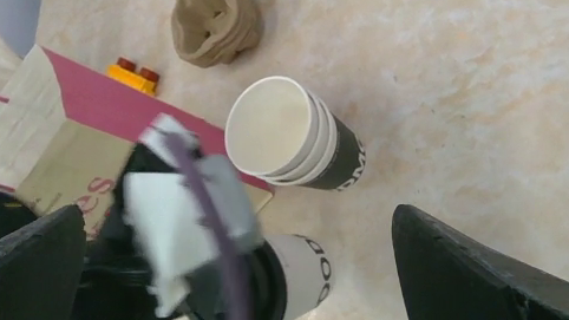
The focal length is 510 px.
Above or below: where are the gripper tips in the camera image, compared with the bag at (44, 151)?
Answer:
In the camera image, the gripper tips are below the bag at (44, 151).
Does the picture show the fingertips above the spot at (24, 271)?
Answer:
Yes.
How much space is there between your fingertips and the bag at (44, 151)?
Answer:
My estimate: 28.5 cm.
